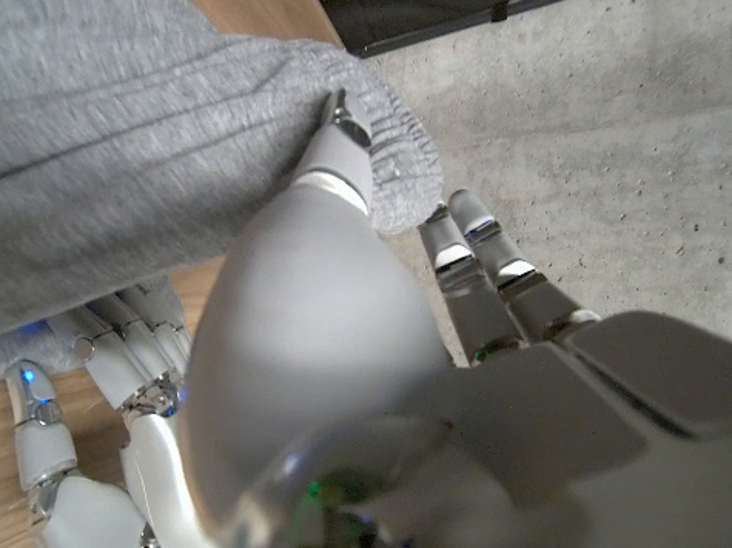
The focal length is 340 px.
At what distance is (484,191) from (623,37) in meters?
0.304

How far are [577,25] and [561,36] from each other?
2.5 cm

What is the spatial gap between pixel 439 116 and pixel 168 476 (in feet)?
2.422

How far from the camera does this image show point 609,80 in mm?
639

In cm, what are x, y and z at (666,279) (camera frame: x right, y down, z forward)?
(49.4, 1.0, 60.9)

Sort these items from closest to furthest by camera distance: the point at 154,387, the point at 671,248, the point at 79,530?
1. the point at 79,530
2. the point at 154,387
3. the point at 671,248

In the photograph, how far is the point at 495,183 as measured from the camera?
701 millimetres

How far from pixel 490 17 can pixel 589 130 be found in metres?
0.249

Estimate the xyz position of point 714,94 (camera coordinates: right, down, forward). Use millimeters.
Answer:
(540, -256, 593)

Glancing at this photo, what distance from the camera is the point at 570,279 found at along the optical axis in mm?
656

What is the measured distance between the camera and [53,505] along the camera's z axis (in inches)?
5.98

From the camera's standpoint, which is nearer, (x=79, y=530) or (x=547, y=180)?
(x=79, y=530)

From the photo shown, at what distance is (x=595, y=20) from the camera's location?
0.647 m

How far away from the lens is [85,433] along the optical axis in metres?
0.217

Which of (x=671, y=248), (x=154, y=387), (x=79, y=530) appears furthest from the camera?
(x=671, y=248)

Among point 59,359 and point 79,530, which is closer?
point 79,530

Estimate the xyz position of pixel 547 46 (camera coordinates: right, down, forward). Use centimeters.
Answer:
(32.8, -38.0, 67.1)

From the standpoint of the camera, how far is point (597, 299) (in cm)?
64.1

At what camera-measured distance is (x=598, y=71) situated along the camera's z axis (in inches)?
25.36

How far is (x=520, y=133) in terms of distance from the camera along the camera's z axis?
0.686 meters

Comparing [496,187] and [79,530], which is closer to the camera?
[79,530]

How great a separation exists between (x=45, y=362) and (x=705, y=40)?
0.913 meters

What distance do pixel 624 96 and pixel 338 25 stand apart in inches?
19.78
